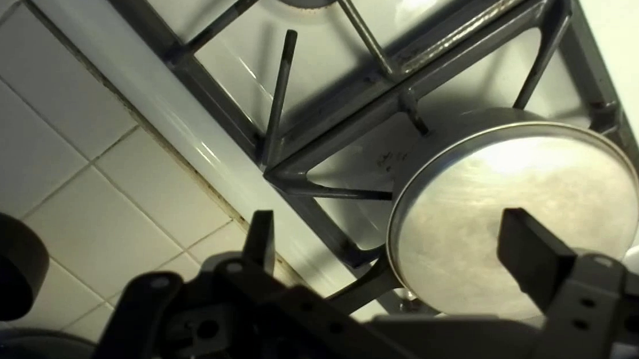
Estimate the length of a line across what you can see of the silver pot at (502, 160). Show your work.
True span ≈ 15.3 cm
Opposite edges: (393, 205), (638, 222)
Span in the image = √((638 − 393)² + (222 − 205)²) = 246 px
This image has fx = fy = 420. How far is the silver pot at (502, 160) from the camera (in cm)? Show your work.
Distance from the camera = focal length × true span ÷ span in the image = 420 × 15.3 ÷ 246 = 26.1 cm
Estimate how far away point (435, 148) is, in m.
0.264
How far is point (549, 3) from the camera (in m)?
0.285
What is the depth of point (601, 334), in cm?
8.2
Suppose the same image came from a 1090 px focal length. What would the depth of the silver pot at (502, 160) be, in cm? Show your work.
Distance from the camera = focal length × true span ÷ span in the image = 1090 × 15.3 ÷ 246 = 67.8 cm
